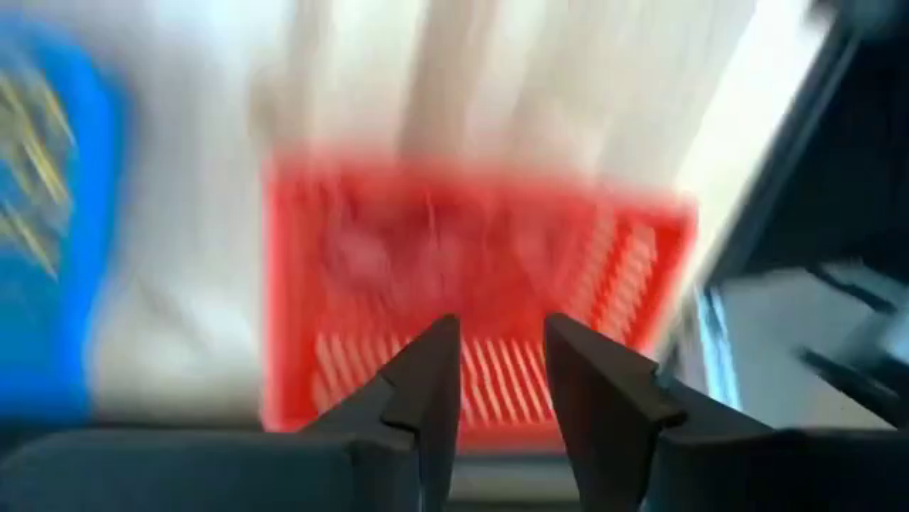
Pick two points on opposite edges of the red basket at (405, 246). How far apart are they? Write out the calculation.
Real size ~ 15.0 cm
Edge pixels: (269, 288), (655, 325)
Size in pixels = sqrt((655 - 269)**2 + (325 - 288)**2) = 388 px
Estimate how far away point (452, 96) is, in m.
0.19
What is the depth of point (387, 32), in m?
0.17
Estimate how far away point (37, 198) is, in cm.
16.9
